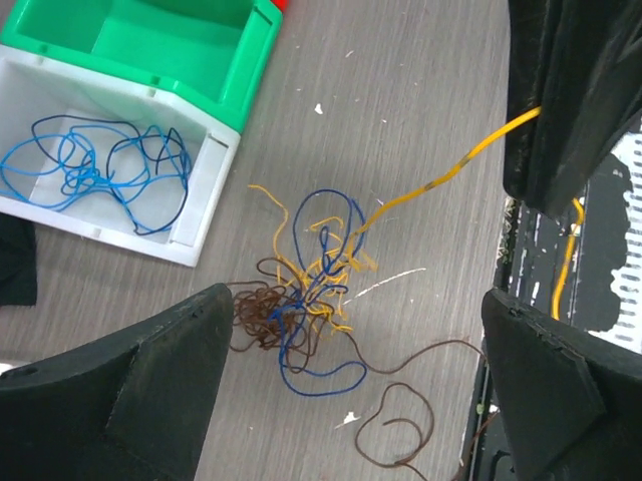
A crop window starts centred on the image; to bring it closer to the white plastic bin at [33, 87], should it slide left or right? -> left
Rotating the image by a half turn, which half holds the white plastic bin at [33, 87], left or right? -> right
